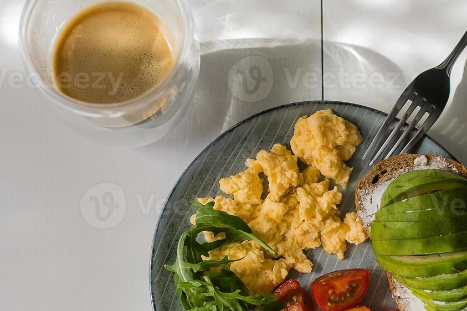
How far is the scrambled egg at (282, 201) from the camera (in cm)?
60.6
